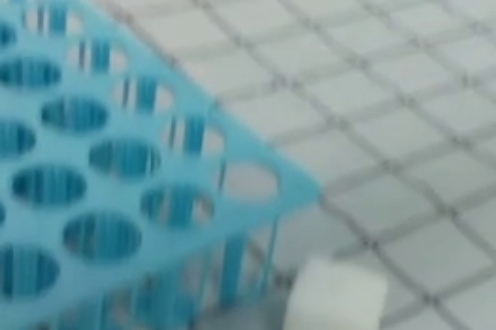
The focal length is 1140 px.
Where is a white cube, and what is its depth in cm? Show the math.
Position in the image: (332, 315)
Opposite edges: (285, 308), (379, 327)
Size in pixels = √((379 - 285)² + (327 - 308)²) = 96 px
Real size ≈ 3.6 cm
Distance from the camera = focal length · real size / size in pixels = 1140 · 3.6 / 96 = 42.8 cm
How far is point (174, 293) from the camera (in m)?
0.424
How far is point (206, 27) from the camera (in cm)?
62.6
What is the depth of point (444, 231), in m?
0.523
